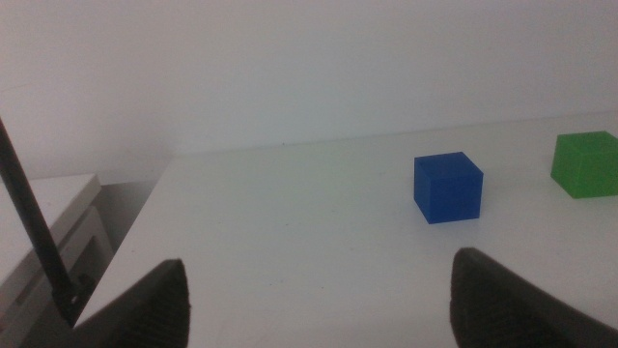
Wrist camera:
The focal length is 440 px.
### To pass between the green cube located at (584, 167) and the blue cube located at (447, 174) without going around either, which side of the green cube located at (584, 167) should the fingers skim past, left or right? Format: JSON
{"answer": "left"}

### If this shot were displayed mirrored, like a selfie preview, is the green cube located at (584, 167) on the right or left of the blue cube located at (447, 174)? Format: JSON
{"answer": "left"}

